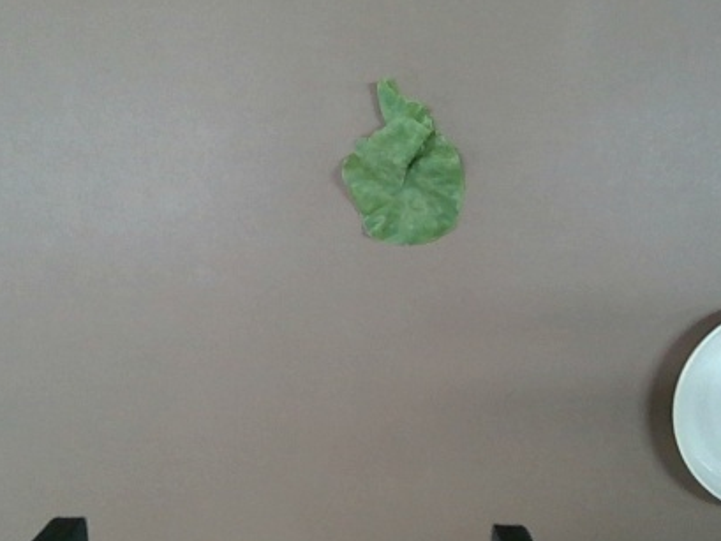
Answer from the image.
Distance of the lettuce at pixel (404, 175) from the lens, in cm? 62 cm or so.
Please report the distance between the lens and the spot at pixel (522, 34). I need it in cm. It's about 63 cm away.
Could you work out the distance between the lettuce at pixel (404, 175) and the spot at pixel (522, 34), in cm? Close to 16 cm.
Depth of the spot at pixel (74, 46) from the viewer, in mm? I'd estimate 621 mm.
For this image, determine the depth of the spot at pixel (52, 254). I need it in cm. It's 63 cm away.
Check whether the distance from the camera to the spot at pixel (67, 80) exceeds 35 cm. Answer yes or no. yes
